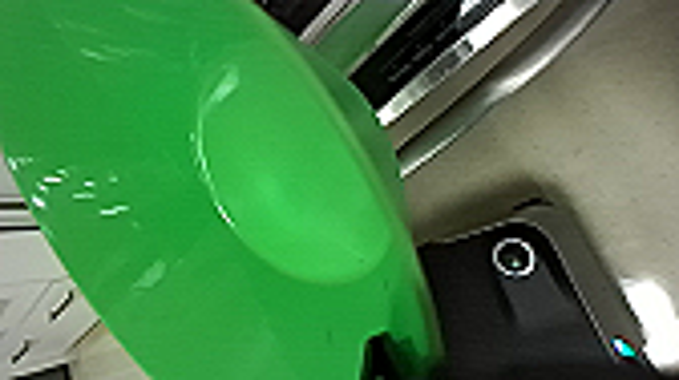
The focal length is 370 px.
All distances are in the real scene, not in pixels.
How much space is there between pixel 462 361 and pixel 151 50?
57.2cm

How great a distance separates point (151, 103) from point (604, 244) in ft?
2.65

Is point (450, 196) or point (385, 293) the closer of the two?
point (385, 293)

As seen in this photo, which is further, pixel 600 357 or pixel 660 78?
pixel 660 78

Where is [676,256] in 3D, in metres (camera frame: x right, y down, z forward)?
(0.593, 0.117, 0.638)

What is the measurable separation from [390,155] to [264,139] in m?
0.08

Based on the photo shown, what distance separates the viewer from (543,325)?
49.4cm

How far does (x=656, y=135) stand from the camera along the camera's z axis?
2.179 feet

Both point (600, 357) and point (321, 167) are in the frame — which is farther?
point (600, 357)

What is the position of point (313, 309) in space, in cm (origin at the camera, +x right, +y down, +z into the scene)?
(-1.2, 5.7, 17.6)

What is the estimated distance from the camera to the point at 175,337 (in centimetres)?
18.6

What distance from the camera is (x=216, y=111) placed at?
0.615 feet

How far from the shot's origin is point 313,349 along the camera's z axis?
0.541ft

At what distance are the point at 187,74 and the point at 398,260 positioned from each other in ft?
0.47

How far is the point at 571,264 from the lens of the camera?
19.71 inches

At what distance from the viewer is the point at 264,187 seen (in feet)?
0.62

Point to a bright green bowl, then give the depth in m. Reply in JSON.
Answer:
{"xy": [204, 192], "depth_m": 0.207}

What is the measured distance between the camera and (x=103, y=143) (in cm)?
19.1
